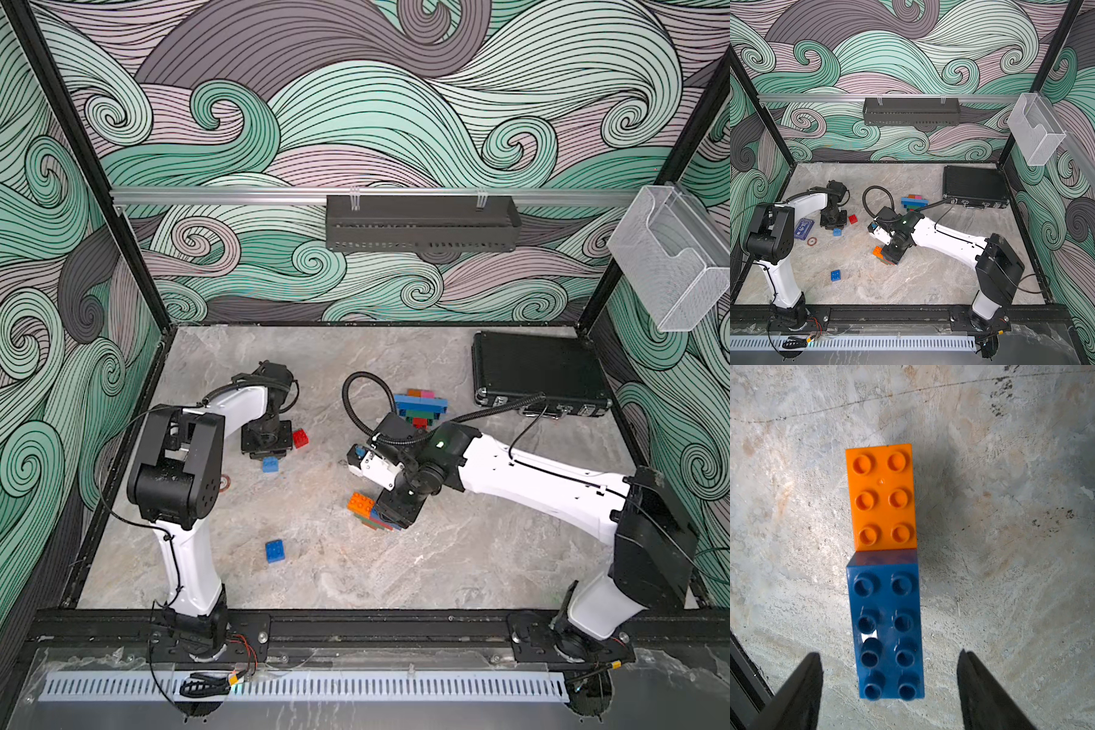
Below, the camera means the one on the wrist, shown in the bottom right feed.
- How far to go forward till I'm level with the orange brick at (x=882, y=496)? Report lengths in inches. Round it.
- 2 in forward.
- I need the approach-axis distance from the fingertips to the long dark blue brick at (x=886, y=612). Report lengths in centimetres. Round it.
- The long dark blue brick at (x=886, y=612) is 2 cm ahead.
